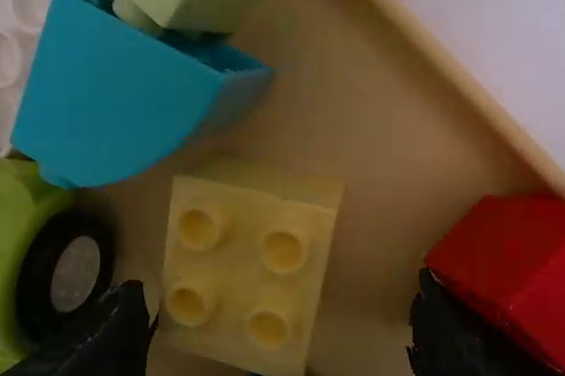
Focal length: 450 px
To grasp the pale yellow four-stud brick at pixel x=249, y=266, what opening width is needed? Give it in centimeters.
Just about 3.2 cm.
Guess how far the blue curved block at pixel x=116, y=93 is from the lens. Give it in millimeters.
Estimated at 74 mm.
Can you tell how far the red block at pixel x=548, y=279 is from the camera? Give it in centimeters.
Looks like 6.4 cm.
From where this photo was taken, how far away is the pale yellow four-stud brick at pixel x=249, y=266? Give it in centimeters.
I'd say 8.6 cm.
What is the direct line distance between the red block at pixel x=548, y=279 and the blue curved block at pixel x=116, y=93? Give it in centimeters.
Roughly 7.2 cm.
